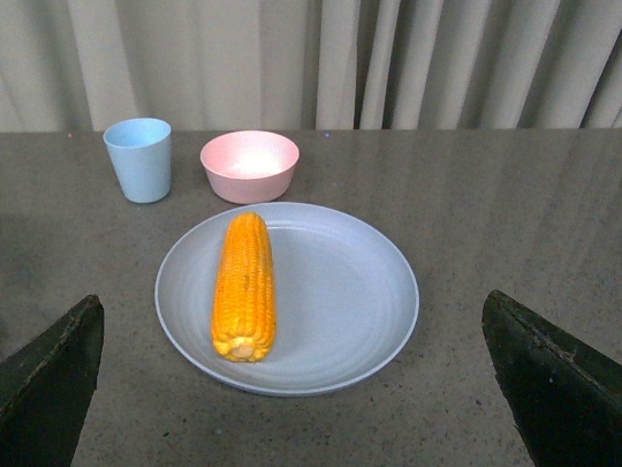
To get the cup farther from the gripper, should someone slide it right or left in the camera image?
left
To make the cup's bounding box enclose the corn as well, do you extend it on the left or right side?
right
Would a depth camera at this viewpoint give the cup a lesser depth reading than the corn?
no
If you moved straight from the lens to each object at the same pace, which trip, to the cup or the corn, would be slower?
the cup
